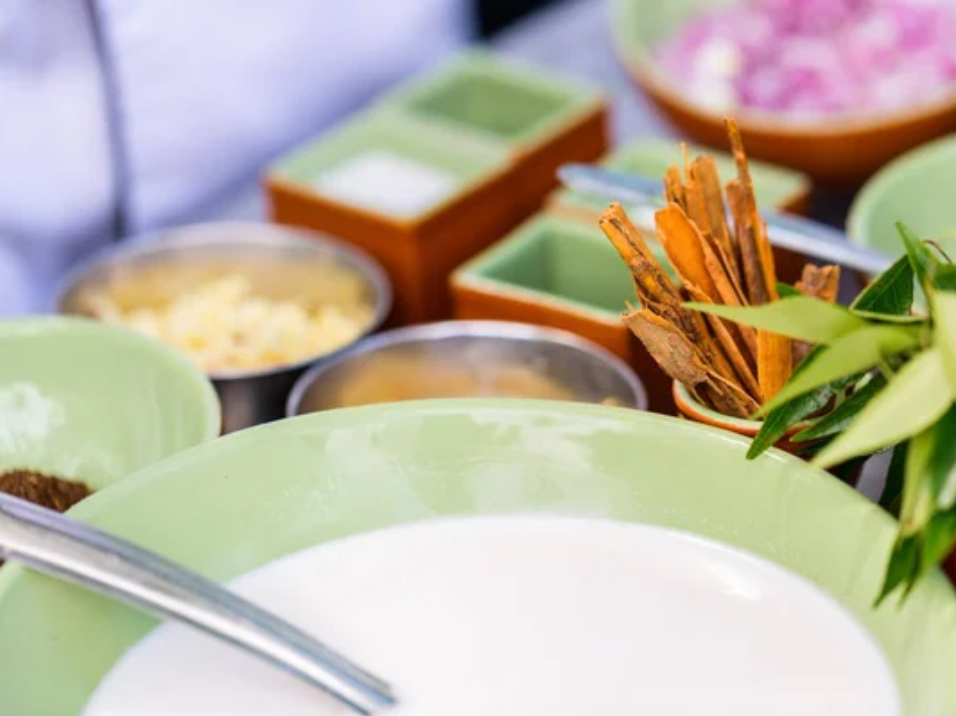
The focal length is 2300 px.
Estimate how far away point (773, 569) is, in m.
0.576
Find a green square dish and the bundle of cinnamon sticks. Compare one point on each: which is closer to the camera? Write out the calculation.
Green square dish: pixel (397, 144), depth ≈ 88.5 cm
Bundle of cinnamon sticks: pixel (711, 279), depth ≈ 62.4 cm
Comparison: 62.4 < 88.5
Answer: bundle of cinnamon sticks
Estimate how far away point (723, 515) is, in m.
0.588
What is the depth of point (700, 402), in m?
0.622
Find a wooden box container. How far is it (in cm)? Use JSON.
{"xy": [460, 146], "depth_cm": 87.7}
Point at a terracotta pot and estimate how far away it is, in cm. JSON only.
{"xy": [752, 429], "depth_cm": 60.9}
